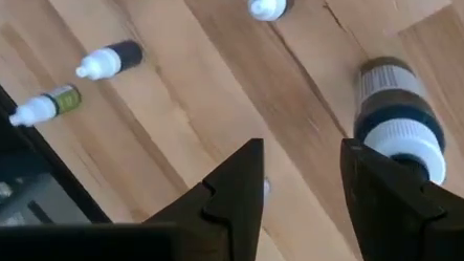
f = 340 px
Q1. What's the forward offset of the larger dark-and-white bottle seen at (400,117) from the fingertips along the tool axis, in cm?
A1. About 1.9 centimetres.

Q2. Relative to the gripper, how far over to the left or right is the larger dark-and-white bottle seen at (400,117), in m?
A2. 0.037 metres right.

